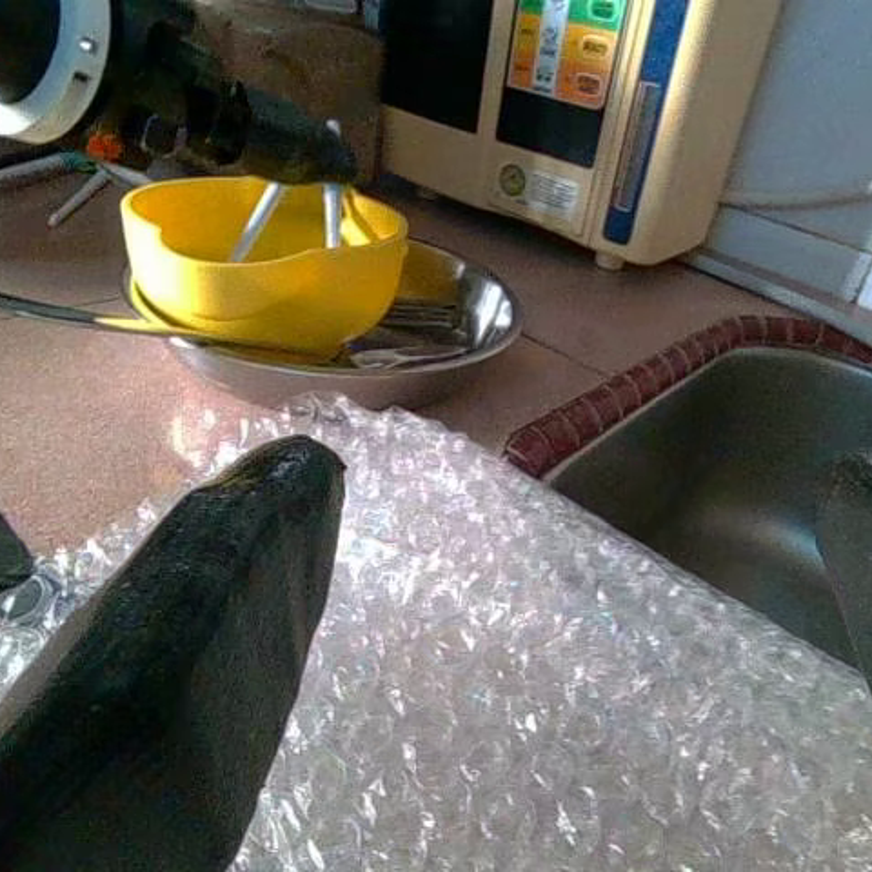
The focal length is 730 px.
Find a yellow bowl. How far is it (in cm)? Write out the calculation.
Pixel: (298, 295)
Opposite edges: (125, 243), (397, 283)
Size in the image = √((397 - 125)² + (283 - 243)²) = 275 px
Physical size ≈ 9.5 cm
Distance from the camera = focal length × physical size / size in the image = 730 × 9.5 / 275 = 25.2 cm
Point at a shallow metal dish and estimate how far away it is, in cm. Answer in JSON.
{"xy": [435, 277], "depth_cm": 35.6}
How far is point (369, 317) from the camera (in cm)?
28.1
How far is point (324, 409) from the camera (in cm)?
20.1
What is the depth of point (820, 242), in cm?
51.8
